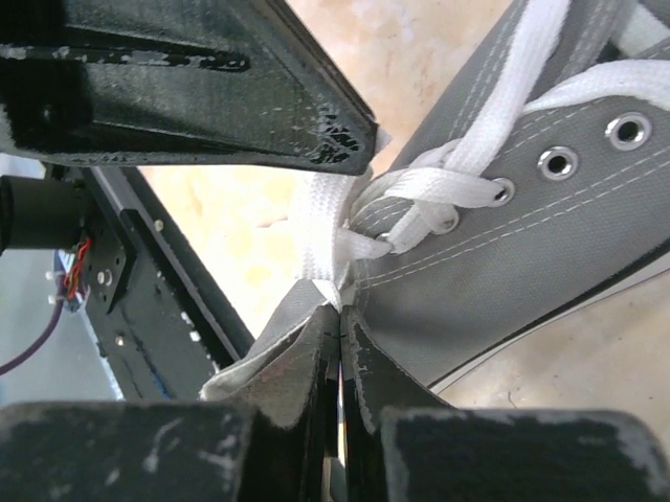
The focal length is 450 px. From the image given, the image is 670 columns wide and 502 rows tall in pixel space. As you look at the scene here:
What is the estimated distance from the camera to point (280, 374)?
3.48 inches

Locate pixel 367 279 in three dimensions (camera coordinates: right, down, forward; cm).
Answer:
(1.0, 0.9, 14.1)

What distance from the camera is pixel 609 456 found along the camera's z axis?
3.1 centimetres

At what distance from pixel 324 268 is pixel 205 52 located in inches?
2.39

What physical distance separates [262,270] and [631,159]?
199 millimetres

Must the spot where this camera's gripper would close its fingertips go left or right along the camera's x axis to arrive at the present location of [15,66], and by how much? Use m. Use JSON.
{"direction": "left", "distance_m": 0.068}

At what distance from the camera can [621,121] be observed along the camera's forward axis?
0.102 m

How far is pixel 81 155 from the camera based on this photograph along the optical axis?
10.6 cm

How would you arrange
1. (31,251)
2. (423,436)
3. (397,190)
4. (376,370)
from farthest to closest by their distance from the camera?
(31,251) → (397,190) → (376,370) → (423,436)

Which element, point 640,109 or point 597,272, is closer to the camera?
point 640,109

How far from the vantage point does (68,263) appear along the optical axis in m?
0.459

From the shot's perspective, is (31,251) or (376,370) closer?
(376,370)

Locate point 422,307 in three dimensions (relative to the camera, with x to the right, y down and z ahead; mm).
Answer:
(27, 18, 139)

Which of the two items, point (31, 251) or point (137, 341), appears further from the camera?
point (31, 251)

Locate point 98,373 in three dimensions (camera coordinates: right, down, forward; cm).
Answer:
(-21.2, 11.0, 41.0)

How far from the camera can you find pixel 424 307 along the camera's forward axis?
139mm

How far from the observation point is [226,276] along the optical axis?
0.290 metres

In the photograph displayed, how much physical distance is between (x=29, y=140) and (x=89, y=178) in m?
0.346

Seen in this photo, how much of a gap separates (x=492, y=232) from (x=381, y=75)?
4.44 inches

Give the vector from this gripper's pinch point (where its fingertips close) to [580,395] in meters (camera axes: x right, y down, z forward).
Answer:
(0.083, 0.028, 0.002)

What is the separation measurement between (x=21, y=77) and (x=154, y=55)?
0.096ft

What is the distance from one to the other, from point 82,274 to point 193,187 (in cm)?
18.5

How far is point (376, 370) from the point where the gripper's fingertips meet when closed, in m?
0.059

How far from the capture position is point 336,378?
0.105 meters

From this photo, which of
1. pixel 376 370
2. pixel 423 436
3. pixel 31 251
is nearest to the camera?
pixel 423 436

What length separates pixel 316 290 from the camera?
5.66 inches

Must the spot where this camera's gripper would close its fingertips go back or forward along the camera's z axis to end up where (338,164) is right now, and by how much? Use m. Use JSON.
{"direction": "back", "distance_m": 0.039}
